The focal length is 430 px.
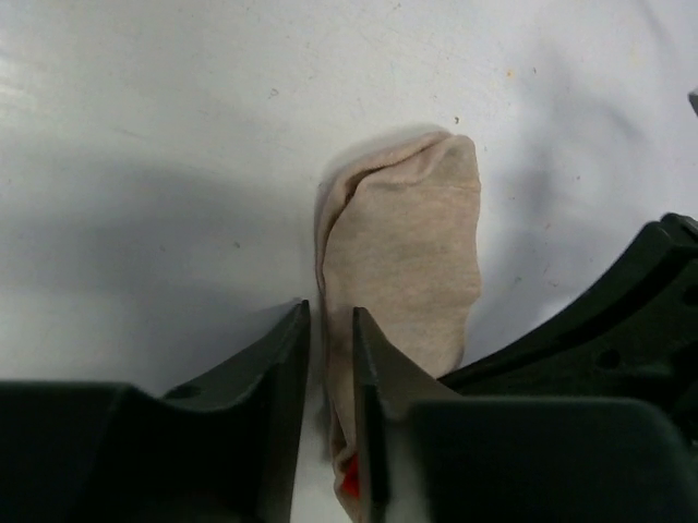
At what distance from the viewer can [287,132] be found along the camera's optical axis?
0.448ft

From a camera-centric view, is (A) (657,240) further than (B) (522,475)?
Yes

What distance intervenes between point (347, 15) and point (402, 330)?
119 mm

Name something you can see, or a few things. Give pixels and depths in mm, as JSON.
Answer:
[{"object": "socks", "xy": [404, 251], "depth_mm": 169}]

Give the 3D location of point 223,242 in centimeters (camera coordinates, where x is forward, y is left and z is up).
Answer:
(13.1, 3.8, 0.7)

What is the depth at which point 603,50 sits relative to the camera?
0.253 meters

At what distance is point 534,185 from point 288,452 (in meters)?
0.201

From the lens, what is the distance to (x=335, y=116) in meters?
0.147

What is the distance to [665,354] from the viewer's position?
0.136 meters

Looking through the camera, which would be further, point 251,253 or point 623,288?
point 623,288

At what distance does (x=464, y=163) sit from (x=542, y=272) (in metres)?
0.115

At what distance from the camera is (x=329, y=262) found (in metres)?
0.152

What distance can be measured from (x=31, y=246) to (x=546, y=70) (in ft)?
0.777

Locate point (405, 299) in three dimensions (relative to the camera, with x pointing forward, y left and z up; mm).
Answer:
(175, -24, -14)

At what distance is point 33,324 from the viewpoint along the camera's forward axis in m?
0.104

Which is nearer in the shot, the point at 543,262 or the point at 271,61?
the point at 271,61

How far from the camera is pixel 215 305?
5.23 inches

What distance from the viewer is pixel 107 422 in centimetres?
3.2
